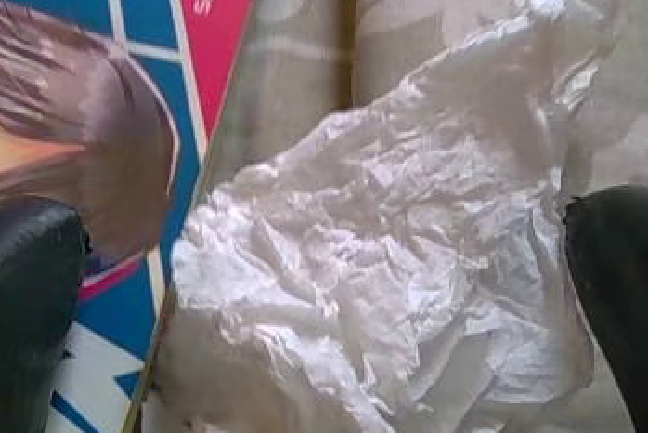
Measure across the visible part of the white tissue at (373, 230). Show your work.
Real size ~ 5.0 cm
Endpoints: (206, 199), (562, 266)
Size in pixels = sqrt((562 - 206)**2 + (266 - 199)**2) = 362 px
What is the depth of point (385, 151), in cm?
10.5
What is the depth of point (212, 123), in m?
0.115
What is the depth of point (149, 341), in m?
0.101
